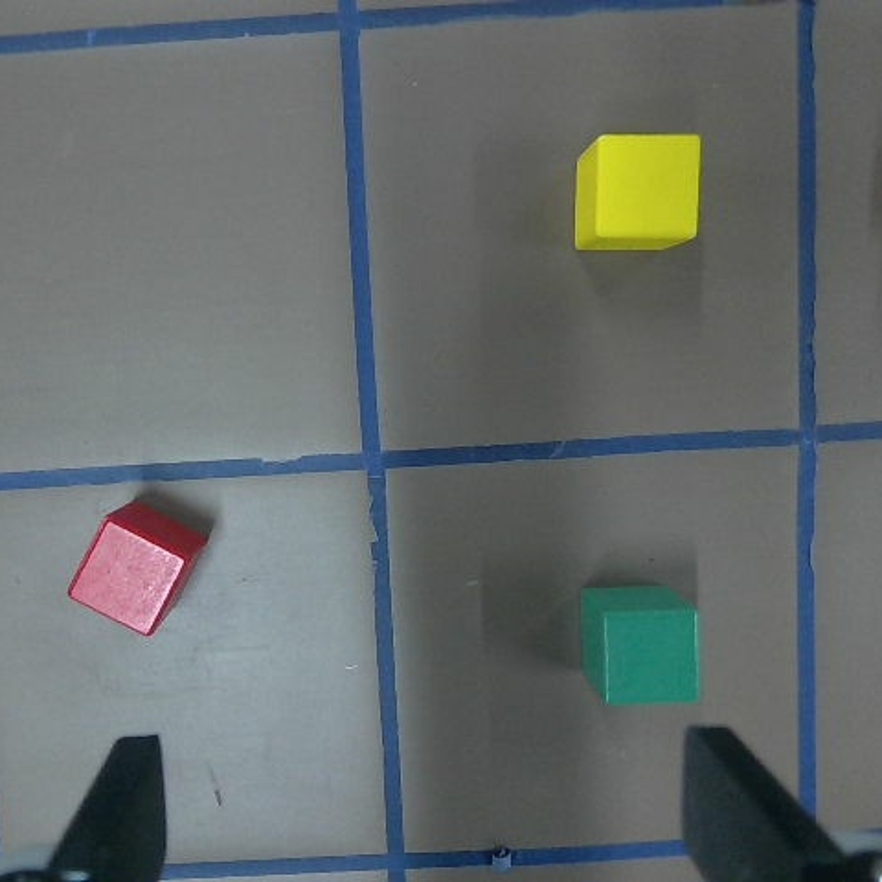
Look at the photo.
Query: Estimate the camera's range to the green block @ (636,629). No need to be exact. Write numbers in words.
Result: forty-three centimetres
Query: How far should the jaws open to grab the red block @ (138,561)? No need to be exact. Write numbers in words.
Result: five centimetres
Query: the yellow cube how wide
No need to be exact. Write numbers in words.
Result: six centimetres
Query: I need the width of the green block @ (636,629). No need to be exact. Write numbers in words.
Result: six centimetres
